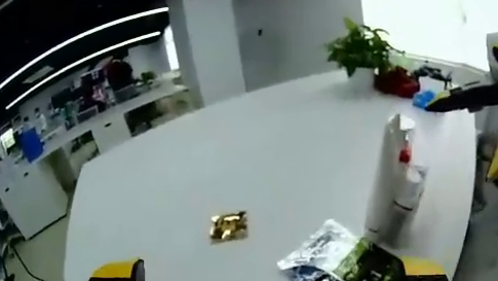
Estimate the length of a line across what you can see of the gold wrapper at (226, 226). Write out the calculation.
Real span ≈ 6.5 cm
Endpoints: (210, 230), (247, 223)
Span in pixels = √((247 − 210)² + (230 − 223)²) = 38 px
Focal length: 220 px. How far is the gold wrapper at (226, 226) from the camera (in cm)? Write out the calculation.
Distance from the camera = focal length × real span / span in pixels = 220 × 6.5 / 38 = 37.6 cm
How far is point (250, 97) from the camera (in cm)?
116.9
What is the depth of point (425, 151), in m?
0.446
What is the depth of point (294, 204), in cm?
38.4
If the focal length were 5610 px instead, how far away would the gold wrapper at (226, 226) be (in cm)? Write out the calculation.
Distance from the camera = focal length × real span / span in pixels = 5610 × 6.5 / 38 = 959.6 cm
